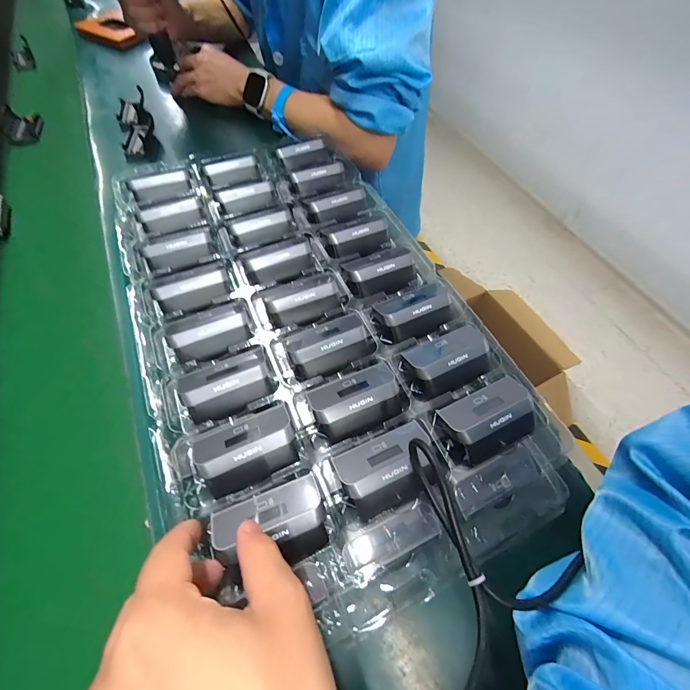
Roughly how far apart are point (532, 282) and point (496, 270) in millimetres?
145

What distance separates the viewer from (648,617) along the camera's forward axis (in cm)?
18.0

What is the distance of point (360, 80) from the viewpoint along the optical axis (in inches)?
16.24

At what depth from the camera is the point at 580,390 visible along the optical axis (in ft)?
3.652

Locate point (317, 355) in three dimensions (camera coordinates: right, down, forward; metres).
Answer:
(-0.024, 0.009, 0.286)

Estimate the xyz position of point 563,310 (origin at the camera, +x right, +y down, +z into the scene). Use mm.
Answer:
(833, -131, 1243)

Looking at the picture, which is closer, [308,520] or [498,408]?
[308,520]

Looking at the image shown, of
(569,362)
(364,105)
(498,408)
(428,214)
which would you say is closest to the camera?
(498,408)

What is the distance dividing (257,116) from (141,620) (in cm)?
66.1

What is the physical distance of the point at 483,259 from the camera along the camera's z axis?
1.373 m

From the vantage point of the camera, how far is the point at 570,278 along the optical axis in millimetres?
1283

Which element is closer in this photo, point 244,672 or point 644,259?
point 244,672

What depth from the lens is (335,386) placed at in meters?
0.275

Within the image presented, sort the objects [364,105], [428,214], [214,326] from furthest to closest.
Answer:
[428,214], [364,105], [214,326]

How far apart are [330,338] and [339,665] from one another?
238 mm

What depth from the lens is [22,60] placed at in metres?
0.674

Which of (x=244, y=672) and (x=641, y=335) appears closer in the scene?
(x=244, y=672)

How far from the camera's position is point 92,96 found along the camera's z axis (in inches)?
22.85

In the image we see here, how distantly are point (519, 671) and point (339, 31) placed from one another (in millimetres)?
627

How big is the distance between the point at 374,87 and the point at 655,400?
4.207 feet

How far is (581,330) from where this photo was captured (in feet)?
3.958

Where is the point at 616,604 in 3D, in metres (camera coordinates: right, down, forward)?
(0.156, 0.149, 0.187)

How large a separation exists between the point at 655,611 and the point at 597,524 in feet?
0.158
